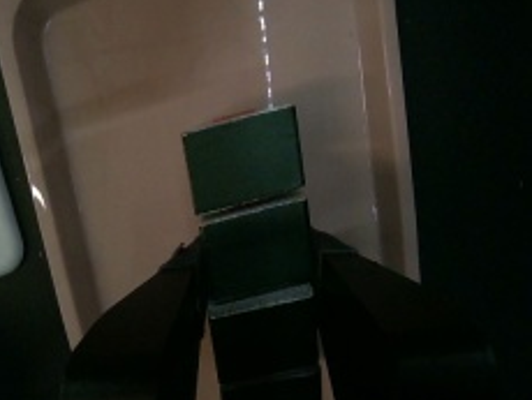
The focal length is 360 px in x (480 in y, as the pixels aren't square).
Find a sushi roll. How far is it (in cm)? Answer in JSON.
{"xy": [253, 167], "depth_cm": 11.2}
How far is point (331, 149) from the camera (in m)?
0.160
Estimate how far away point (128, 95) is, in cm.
15.0
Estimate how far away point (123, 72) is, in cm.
14.9
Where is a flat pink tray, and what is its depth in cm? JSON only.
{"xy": [102, 52], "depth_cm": 14.7}
